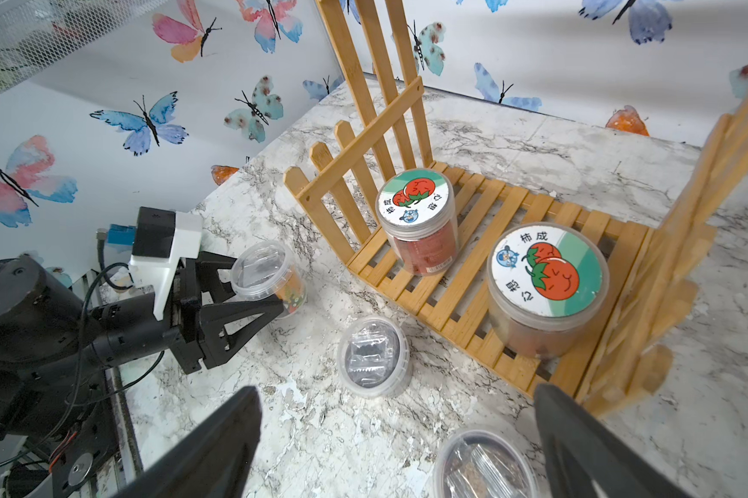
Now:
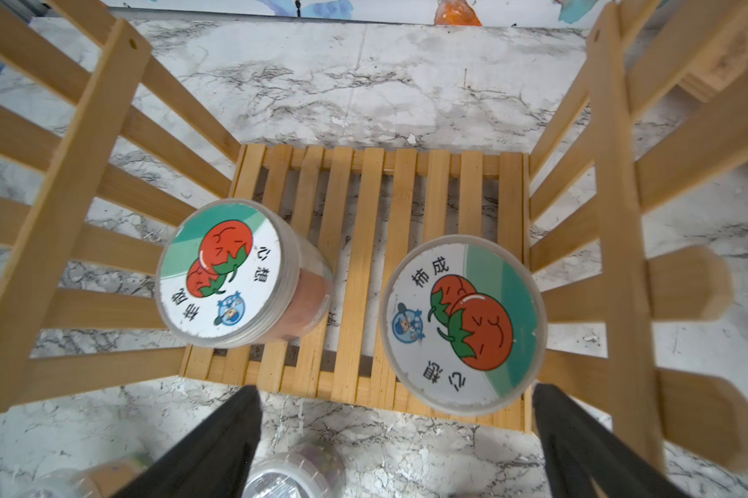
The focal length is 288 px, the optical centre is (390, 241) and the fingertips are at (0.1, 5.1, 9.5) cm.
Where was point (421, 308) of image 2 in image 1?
[519, 253]
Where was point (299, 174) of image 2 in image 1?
[461, 188]
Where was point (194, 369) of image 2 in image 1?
[354, 265]
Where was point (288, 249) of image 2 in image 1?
[450, 202]
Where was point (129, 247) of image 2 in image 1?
[367, 179]
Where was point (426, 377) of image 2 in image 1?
[507, 287]
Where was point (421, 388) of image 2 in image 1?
[501, 290]
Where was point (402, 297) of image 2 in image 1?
[509, 243]
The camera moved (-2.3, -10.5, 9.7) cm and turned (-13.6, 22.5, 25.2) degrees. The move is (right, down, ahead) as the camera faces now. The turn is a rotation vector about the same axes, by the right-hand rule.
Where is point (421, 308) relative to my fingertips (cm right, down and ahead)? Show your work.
Match in image 1: (519, 253)
Lens distortion: small
With the camera's turn undone = (519, 253) rotated by (13.6, -22.5, -25.2) degrees = (382, 157)
Shift in y = 157 - 308 = -151 px
Pixels from centre = 157 - 241 = -84 px
Depth = (focal length · move down - pixels from centre · move ahead) / shift = (288 · (-10.5) - (-84) · 9.7) / (-151) = (-3024 - (-814.8)) / (-151) = -2209.2 / (-151) = 14.6 cm
Right of the camera ≈ 1.6 cm
Down from the camera ≈ 3.2 cm
From the fingertips = (right, down, depth) - fingertips = (1.6, 3.2, 14.6) - (0.1, 5.1, 9.5) = (1.5, -1.9, 5.1) cm
Between the fingers? no
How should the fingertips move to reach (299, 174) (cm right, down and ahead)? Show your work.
Match in image 1: (461, 188)
Lens distortion: small
With the camera's turn undone = (461, 188) rotated by (13.6, -22.5, -25.2) degrees = (303, 112)
Shift in y = 112 - 174 = -62 px
Pixels from centre = 112 - 241 = -129 px
Depth = (focal length · move down - pixels from centre · move ahead) / shift = (288 · (-10.5) - (-129) · 9.7) / (-62) = (-3024 - (-1251.3)) / (-62) = -1772.7 / (-62) = 28.6 cm
Right of the camera ≈ -8.9 cm
Down from the camera ≈ -6.2 cm
From the fingertips = (right, down, depth) - fingertips = (-8.9, -6.2, 28.6) - (0.1, 5.1, 9.5) = (-9.0, -11.3, 19.1) cm
Between the fingers? no
